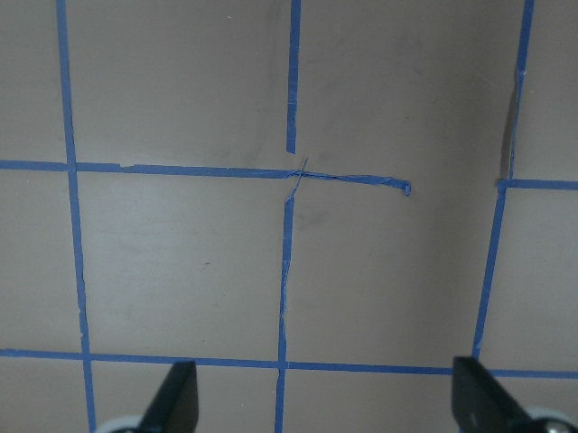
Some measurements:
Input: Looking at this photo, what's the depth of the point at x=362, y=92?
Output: Around 44.6 cm
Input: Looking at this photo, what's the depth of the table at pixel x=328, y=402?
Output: Around 53.6 cm
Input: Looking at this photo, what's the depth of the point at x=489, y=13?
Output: Around 42.6 cm
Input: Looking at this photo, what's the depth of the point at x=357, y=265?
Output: Around 49.2 cm
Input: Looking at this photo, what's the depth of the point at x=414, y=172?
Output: Around 46.5 cm
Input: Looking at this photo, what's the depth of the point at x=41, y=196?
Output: Around 47.7 cm
